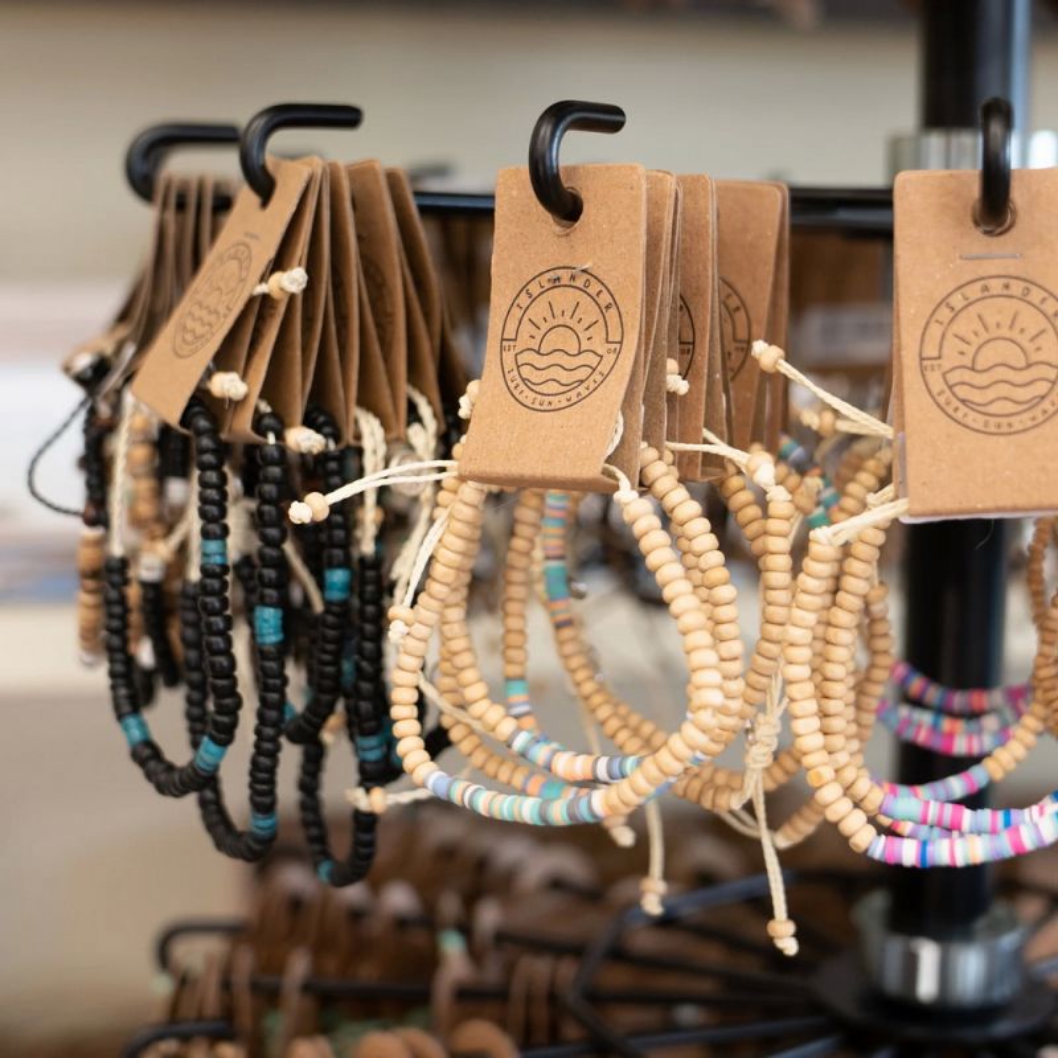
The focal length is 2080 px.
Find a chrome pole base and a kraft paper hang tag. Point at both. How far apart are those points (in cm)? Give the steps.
Chrome pole base: pixel (944, 959), depth ≈ 45.2 cm
Kraft paper hang tag: pixel (560, 332), depth ≈ 34.6 cm
Difference across the image ≈ 15.2 cm
Depth difference = 45.2 - 34.6 = 10.6 cm
Distance = sqrt(difference across the image^2 + depth difference^2) = sqrt(15.2^2 + 10.6^2) = 18.5 cm
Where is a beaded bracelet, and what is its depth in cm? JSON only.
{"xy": [347, 684], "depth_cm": 39.4}
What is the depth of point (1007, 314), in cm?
33.3
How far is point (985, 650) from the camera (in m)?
0.441
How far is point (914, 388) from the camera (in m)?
0.334
